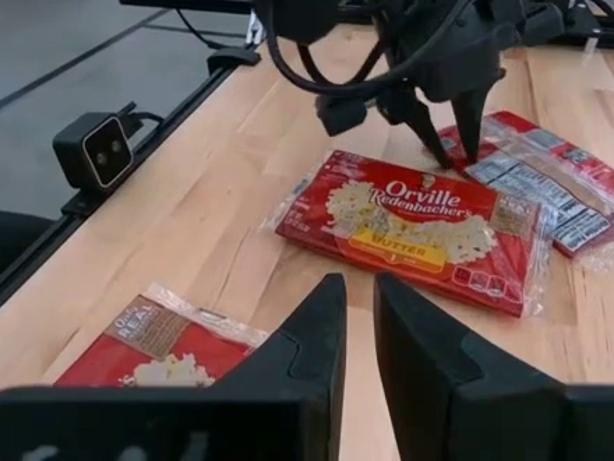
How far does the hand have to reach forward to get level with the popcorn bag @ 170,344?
About 109 millimeters
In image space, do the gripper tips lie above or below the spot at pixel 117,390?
Above
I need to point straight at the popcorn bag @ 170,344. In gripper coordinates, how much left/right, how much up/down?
92 millimeters left / 98 millimeters down
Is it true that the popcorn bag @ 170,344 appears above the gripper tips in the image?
No
